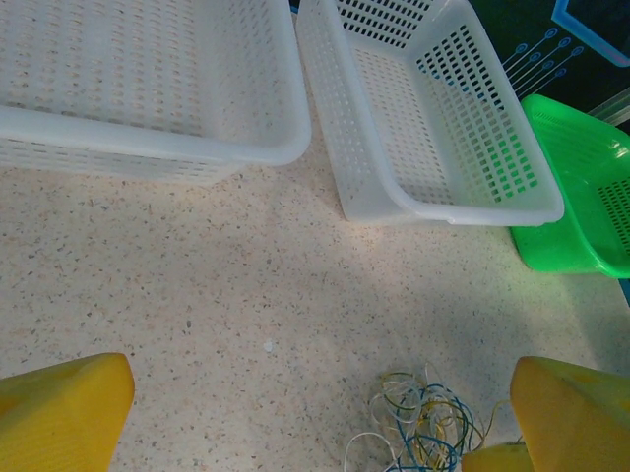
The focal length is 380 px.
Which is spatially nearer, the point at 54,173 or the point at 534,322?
the point at 54,173

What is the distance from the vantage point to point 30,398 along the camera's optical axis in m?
0.070

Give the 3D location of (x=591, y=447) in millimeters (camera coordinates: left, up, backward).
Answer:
(-50, -38, -68)

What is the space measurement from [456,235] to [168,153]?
369 mm

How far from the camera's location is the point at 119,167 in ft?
0.850

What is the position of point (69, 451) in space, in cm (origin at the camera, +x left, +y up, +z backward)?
(4.7, -4.2, -7.3)

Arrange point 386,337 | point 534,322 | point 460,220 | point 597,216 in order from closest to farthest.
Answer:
1. point 460,220
2. point 386,337
3. point 534,322
4. point 597,216

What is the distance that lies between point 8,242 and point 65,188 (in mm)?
51

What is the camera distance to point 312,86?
43.1 centimetres

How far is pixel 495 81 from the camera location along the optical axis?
47.0cm

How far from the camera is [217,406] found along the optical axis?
264 millimetres

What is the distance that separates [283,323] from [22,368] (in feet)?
0.563

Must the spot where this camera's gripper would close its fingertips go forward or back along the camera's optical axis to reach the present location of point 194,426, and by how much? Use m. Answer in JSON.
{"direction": "forward", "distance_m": 0.160}

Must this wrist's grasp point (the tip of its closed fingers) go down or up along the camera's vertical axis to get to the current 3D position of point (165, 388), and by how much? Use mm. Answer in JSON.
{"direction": "down", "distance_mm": 68}

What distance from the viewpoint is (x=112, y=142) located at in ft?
0.628

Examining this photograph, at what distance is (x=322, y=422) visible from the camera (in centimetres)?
29.6

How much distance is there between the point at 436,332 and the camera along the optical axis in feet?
1.288

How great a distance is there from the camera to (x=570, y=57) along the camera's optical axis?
0.632 meters

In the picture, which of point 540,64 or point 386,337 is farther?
point 540,64

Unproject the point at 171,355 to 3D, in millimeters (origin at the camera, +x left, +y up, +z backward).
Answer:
(99, -83, -263)

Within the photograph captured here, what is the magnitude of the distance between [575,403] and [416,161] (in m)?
0.436

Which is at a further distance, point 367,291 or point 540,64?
point 540,64

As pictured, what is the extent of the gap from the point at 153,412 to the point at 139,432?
1.3 cm

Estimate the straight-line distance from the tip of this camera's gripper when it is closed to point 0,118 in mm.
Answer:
184

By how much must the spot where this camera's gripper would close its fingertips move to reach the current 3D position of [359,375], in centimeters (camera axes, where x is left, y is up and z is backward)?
(-3.7, -8.6, -23.6)

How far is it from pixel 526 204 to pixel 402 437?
0.285 meters

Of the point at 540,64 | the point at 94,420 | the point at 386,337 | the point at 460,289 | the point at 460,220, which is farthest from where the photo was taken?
the point at 540,64
